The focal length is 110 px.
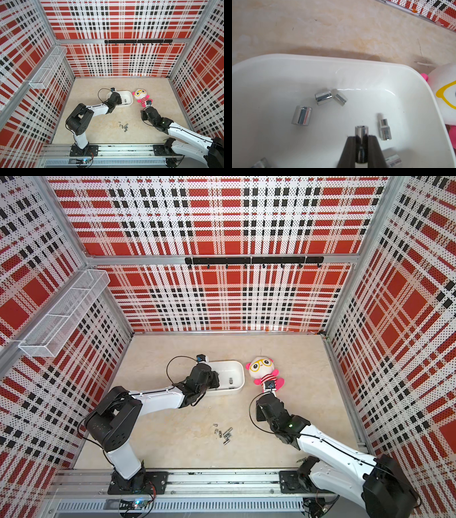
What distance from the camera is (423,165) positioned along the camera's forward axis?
0.156 metres

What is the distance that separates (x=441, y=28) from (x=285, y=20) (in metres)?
0.515

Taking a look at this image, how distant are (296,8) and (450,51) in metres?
0.479

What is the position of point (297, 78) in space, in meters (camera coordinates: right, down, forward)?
(-0.058, -0.007, 0.153)

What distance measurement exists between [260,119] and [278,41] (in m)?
0.114

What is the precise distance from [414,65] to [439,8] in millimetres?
328

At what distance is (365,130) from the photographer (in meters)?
0.092

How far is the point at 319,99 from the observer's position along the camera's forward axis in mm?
164

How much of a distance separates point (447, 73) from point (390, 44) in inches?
5.38

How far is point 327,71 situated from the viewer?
0.150 meters

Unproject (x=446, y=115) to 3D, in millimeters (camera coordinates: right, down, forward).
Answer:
(179, 52, 174)

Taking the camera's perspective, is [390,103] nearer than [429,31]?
Yes

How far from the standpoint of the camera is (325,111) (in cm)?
17.3

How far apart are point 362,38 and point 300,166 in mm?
234

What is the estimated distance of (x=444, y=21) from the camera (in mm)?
416

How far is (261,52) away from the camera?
0.185m

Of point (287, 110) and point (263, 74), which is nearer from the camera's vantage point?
point (263, 74)

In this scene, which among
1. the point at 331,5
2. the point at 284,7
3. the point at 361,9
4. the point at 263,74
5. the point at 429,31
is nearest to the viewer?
the point at 263,74

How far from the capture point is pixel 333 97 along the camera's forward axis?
7.04 inches

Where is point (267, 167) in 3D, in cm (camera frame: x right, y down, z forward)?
(-7.4, 7.7, 12.7)

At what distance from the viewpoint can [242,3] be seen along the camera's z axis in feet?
0.674

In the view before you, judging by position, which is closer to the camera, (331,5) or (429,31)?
(331,5)

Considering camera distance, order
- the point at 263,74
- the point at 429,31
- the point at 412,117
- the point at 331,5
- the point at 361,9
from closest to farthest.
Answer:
the point at 263,74 < the point at 412,117 < the point at 331,5 < the point at 361,9 < the point at 429,31
